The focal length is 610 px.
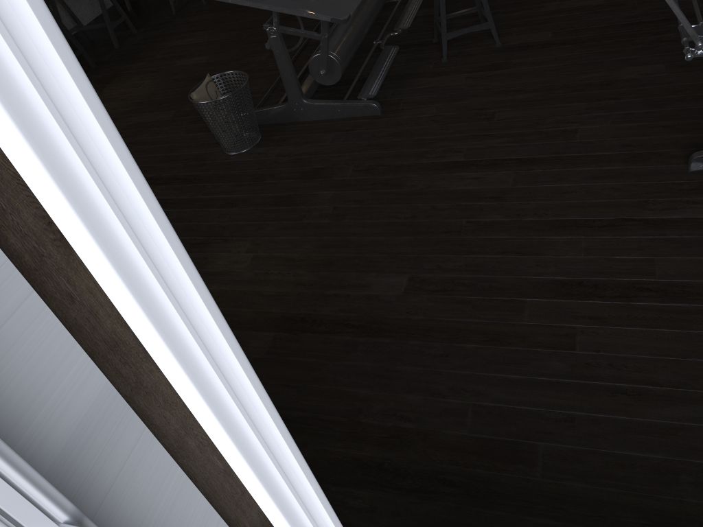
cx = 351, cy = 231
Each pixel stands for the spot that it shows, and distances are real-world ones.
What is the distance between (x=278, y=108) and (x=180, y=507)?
2.99 meters

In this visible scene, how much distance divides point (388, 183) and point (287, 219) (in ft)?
1.67

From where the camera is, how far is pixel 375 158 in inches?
122

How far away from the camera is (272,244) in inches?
109

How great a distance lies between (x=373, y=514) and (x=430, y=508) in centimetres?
16

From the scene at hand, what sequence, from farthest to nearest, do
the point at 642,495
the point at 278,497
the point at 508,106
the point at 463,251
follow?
the point at 508,106 → the point at 463,251 → the point at 642,495 → the point at 278,497

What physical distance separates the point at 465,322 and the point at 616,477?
0.69m

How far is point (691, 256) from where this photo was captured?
2.10 meters

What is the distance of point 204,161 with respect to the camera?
3.54 meters

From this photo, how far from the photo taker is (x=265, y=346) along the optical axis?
2.29 metres

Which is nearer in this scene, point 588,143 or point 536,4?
point 588,143

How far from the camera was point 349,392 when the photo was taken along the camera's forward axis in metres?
2.03

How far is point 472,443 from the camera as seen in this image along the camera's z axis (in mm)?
1783

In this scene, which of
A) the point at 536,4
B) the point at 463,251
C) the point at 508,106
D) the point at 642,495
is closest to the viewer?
the point at 642,495

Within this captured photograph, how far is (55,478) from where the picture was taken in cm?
64

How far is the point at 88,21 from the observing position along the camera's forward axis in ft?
21.9

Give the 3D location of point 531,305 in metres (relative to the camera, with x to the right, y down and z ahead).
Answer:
(0.63, 0.26, 2.12)

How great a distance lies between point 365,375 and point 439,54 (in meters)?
2.44

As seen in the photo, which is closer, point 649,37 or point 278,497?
point 278,497

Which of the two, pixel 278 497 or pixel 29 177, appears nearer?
pixel 29 177

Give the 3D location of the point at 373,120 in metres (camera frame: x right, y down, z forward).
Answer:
(0.12, -0.62, 3.40)

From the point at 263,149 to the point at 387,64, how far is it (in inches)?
37.8

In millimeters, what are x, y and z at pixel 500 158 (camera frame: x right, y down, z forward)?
(693, -342, 2822)
